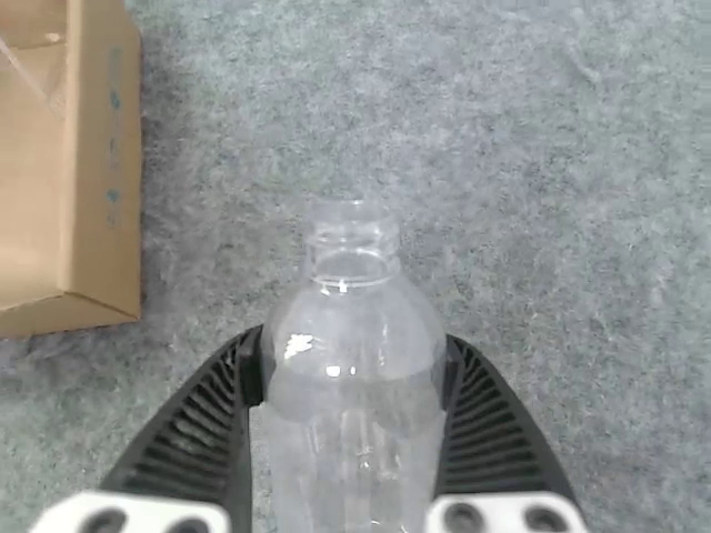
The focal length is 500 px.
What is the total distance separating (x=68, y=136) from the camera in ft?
0.61

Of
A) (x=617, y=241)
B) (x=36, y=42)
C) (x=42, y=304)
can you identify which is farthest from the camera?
(x=36, y=42)

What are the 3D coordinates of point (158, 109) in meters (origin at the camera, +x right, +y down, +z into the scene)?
(-0.108, -0.082, 0.260)

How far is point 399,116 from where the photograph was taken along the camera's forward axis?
0.817ft

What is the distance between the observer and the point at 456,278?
21.8cm

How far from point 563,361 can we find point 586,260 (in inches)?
1.82

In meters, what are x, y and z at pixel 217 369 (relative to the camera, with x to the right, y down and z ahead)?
(-0.034, 0.023, 0.114)

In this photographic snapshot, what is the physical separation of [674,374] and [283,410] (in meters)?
0.16

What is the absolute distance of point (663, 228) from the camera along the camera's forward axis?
8.68 inches

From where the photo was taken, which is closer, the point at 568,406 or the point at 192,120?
the point at 568,406

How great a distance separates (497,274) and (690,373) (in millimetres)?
84

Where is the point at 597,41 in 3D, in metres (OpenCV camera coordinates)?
(0.118, -0.116, 0.257)

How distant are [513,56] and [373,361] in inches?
7.93

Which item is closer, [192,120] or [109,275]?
[109,275]

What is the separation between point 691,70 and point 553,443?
196 mm

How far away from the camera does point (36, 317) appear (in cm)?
18.4

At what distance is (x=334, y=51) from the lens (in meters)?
0.27

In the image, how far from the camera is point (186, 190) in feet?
0.80

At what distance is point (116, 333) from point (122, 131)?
0.09 metres

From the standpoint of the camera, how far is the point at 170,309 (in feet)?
0.73

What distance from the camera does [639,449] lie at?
0.627 ft

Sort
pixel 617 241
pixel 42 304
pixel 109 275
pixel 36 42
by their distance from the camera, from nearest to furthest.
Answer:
pixel 42 304
pixel 109 275
pixel 617 241
pixel 36 42
